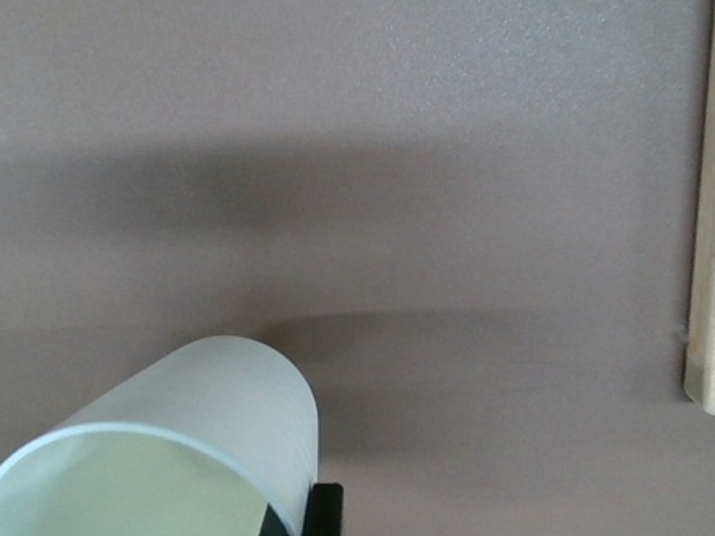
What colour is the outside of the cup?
White or very pale grey

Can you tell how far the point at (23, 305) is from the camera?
22.1 centimetres

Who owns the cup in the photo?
I can't tell from the photo who owns the cup.

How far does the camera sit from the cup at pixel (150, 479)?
19.4 centimetres

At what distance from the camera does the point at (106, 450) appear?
18.4 centimetres

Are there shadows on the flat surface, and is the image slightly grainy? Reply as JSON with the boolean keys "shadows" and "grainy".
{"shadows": true, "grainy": true}

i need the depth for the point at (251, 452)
13.5 centimetres

